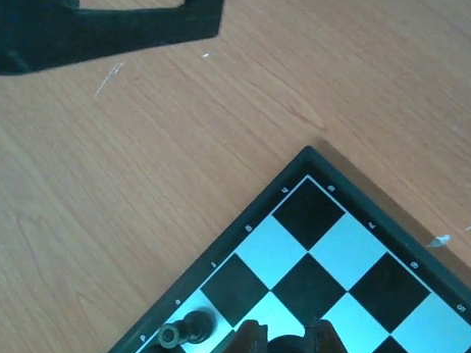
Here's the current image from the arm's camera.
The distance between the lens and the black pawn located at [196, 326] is 230 mm.
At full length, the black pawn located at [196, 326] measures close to 33 mm.
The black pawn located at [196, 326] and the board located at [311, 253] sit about 79 mm from each other.
